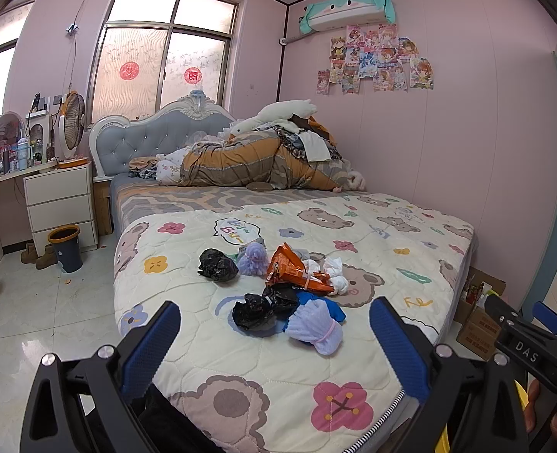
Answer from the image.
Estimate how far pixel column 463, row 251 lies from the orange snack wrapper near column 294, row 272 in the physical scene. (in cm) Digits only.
88.0
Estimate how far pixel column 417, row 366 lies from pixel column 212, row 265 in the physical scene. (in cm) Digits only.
40.3
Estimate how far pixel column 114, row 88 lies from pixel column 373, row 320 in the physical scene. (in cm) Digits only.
250.0
